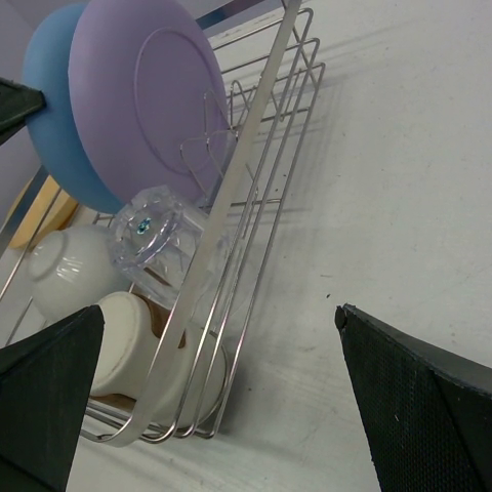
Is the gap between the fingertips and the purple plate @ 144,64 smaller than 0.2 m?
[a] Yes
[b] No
[b]
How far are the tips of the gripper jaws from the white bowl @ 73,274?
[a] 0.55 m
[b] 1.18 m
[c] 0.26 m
[c]
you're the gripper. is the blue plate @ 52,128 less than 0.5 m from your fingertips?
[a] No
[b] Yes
[b]
